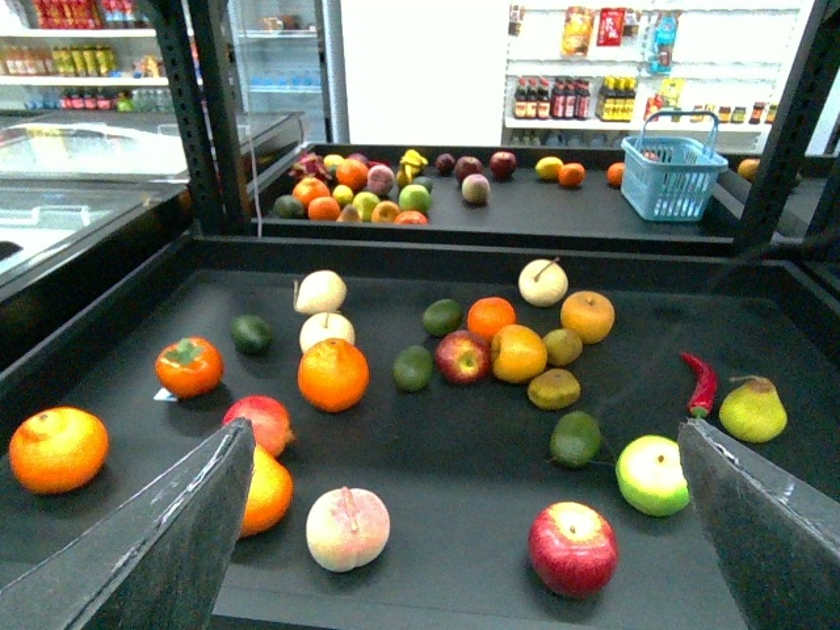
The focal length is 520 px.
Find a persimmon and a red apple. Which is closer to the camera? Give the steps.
Persimmon: pixel (190, 366), depth ≈ 73.3 cm
Red apple: pixel (574, 546), depth ≈ 48.9 cm
Comparison: 48.9 < 73.3
Closer: red apple
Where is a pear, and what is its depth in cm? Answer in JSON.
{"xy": [751, 408], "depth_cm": 69.5}
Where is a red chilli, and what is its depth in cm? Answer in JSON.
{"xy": [702, 381], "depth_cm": 80.3}
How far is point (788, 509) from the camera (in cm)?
7.5
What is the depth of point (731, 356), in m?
0.90
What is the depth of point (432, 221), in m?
1.55
